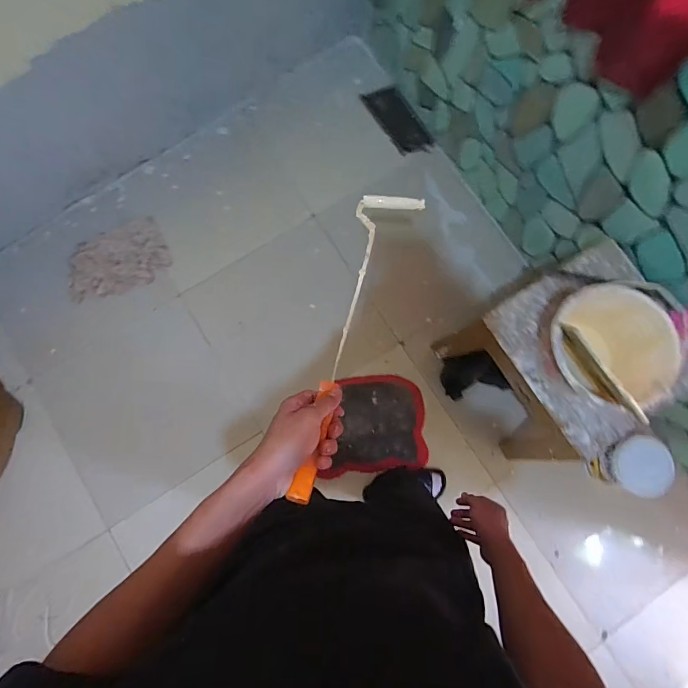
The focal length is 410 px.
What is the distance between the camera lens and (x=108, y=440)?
1.489 metres

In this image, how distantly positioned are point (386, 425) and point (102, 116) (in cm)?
147.6

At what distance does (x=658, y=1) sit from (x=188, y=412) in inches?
65.35

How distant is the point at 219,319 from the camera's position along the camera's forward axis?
1.579m

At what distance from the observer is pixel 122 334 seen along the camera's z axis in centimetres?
153.3

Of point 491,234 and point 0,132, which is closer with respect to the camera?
point 0,132

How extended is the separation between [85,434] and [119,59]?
1288 millimetres

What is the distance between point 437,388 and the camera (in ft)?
4.986

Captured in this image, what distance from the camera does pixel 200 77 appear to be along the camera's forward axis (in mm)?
1493

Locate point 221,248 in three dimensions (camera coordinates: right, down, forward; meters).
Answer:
(-0.477, -0.370, 1.595)

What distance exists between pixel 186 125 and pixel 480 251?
49.96 inches

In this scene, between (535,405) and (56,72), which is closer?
(535,405)

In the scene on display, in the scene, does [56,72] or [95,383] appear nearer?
[56,72]

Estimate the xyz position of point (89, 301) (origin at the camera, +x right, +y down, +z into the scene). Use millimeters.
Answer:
(-966, -161, 1555)

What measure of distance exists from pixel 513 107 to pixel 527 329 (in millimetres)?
660

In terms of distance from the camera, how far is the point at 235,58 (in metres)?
1.508

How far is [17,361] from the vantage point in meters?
1.503

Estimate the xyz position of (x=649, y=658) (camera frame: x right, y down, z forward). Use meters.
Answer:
(1.050, 1.081, 1.408)

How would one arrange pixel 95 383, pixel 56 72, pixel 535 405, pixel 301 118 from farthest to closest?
pixel 301 118 → pixel 95 383 → pixel 56 72 → pixel 535 405

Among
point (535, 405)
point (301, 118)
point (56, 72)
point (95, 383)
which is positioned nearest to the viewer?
point (535, 405)

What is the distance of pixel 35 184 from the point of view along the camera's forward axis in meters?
1.441

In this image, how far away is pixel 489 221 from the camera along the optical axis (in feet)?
5.276

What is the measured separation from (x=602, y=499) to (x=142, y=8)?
90.26 inches
